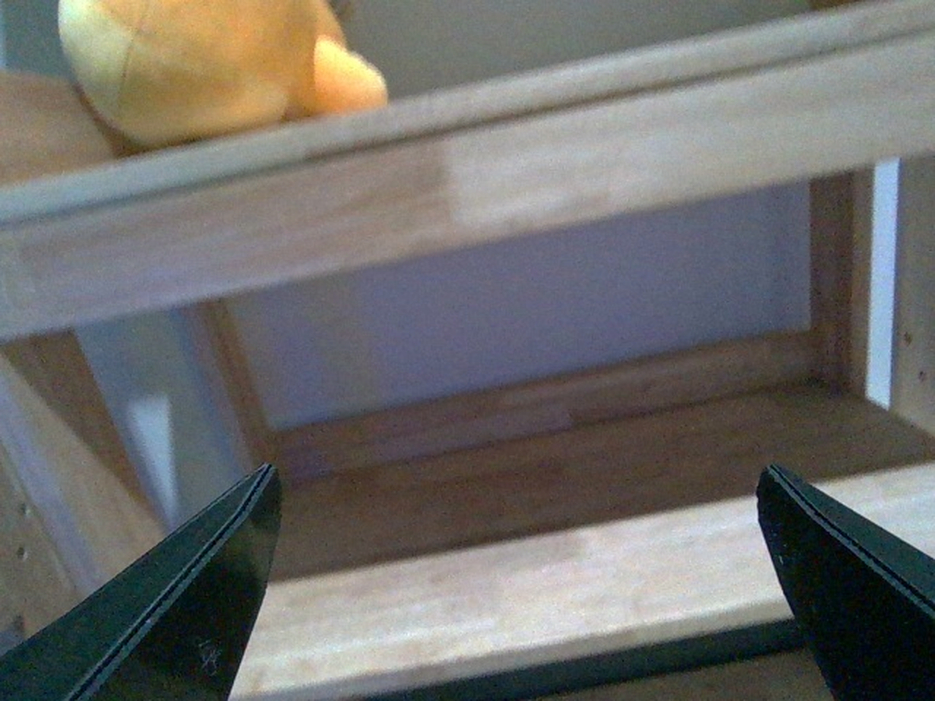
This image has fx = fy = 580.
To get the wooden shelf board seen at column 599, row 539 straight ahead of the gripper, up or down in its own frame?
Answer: Down
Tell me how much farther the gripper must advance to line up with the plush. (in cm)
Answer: 24.3 cm
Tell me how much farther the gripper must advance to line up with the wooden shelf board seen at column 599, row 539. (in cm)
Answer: 23.6 cm
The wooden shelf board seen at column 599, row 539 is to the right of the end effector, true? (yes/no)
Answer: Yes
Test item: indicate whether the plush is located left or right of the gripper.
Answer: Left
